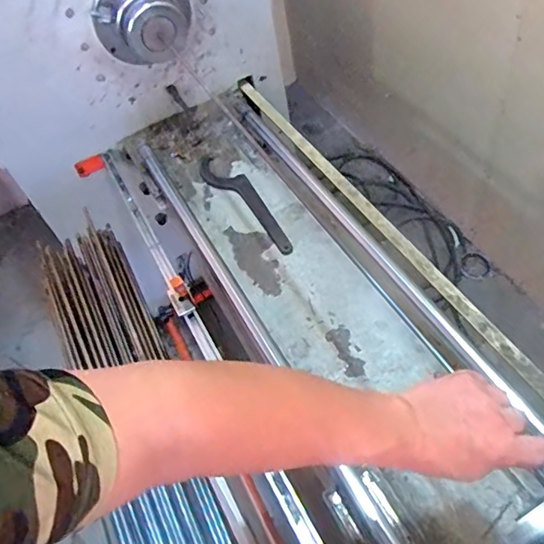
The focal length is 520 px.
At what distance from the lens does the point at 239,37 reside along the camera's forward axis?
1111 millimetres

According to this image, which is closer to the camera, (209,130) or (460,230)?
(209,130)

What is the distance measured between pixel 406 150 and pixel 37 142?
1.187m

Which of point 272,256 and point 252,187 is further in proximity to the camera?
point 252,187

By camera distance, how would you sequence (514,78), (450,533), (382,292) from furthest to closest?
(514,78) > (382,292) > (450,533)

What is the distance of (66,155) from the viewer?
3.664 ft

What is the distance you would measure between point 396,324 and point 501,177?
33.51 inches

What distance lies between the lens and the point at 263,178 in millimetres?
1035

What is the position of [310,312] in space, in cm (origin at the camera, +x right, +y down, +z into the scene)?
(6.3, 6.4, 84.5)

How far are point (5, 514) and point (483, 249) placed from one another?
156.3 cm

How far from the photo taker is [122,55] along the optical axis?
98.7 cm

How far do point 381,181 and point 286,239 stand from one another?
96.7 cm

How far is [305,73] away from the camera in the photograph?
203.6 cm

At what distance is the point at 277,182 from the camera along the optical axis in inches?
40.27

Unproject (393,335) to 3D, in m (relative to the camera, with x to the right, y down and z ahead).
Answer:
(0.185, 0.095, 0.798)

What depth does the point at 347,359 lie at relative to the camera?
785 millimetres

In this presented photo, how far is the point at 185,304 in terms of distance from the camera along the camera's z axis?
0.864 metres

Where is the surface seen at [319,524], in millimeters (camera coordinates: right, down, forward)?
(58, 307, 659)

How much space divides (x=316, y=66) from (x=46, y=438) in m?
1.940

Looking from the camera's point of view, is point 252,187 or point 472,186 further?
point 472,186

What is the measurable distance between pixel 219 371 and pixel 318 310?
0.514m

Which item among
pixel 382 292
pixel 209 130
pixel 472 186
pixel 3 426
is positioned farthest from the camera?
pixel 472 186

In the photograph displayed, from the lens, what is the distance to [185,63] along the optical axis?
1.045m
